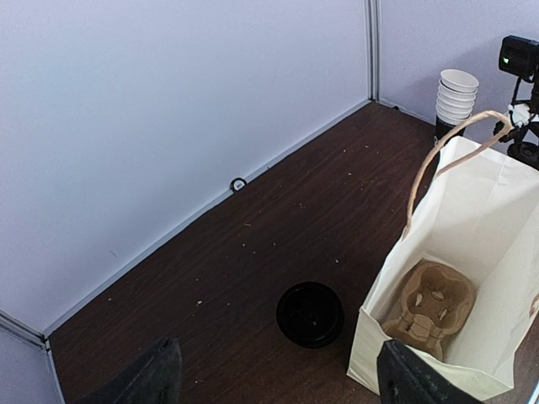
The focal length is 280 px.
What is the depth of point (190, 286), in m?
0.495
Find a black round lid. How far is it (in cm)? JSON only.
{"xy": [309, 309], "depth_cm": 38.1}
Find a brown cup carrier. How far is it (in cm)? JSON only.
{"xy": [436, 299], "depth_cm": 38.9}
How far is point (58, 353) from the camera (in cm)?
42.3
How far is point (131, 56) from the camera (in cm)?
38.2
